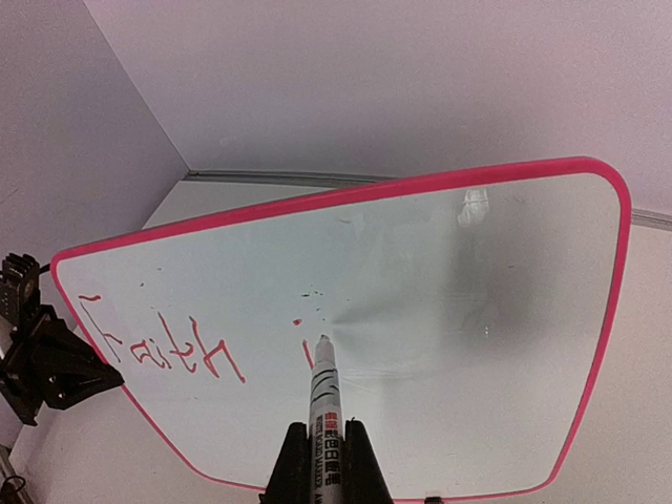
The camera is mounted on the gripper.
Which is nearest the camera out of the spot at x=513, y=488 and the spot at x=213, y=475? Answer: The spot at x=513, y=488, by the look of it.
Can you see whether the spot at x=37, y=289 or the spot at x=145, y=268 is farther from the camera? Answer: The spot at x=37, y=289 is deeper.
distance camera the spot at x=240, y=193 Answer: Roughly 65.5 centimetres from the viewpoint.
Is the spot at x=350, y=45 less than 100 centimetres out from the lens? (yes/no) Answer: Yes.
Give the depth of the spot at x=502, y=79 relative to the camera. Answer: I'd say 36.5 centimetres.
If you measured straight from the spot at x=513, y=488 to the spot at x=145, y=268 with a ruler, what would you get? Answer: My estimate is 32.3 centimetres.
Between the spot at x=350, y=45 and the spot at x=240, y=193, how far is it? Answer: Just about 34.5 centimetres.
